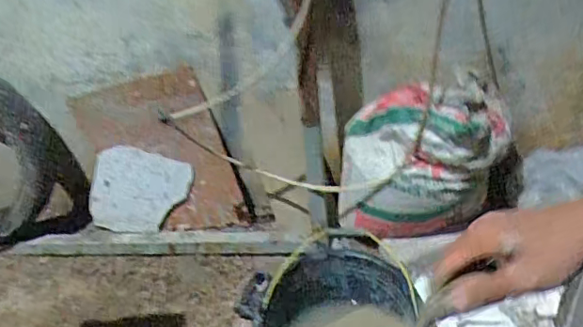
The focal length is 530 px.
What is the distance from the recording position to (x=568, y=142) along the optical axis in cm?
117.4

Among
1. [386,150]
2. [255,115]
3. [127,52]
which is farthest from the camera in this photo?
[127,52]

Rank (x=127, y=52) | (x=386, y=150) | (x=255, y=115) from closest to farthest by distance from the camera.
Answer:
(x=386, y=150) → (x=255, y=115) → (x=127, y=52)

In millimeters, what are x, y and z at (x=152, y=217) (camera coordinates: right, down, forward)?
(-374, 146, 1424)

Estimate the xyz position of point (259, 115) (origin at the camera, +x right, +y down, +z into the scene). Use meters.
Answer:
(-0.073, -0.112, 1.220)

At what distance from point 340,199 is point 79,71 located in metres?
0.71

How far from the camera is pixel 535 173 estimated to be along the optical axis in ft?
3.77

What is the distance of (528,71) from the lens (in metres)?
1.18

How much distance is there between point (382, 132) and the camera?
106.3cm

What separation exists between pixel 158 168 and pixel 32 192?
34.0 cm

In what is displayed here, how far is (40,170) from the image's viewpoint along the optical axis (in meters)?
1.38

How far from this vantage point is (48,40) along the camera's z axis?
1.27 m

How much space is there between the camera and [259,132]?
4.260 ft

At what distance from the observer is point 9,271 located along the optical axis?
53.96 inches

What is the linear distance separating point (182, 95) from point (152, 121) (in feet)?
0.41

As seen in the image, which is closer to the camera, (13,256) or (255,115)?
(255,115)

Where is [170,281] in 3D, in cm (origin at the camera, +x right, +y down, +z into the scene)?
(-29.7, 29.0, 129.6)

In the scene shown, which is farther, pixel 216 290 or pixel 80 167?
pixel 80 167

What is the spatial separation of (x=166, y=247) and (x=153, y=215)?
0.12 m

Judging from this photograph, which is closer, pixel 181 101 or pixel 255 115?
pixel 255 115

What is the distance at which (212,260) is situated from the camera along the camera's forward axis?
1314 mm

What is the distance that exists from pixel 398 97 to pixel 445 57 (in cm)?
11.9

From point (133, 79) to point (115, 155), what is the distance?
0.711 ft
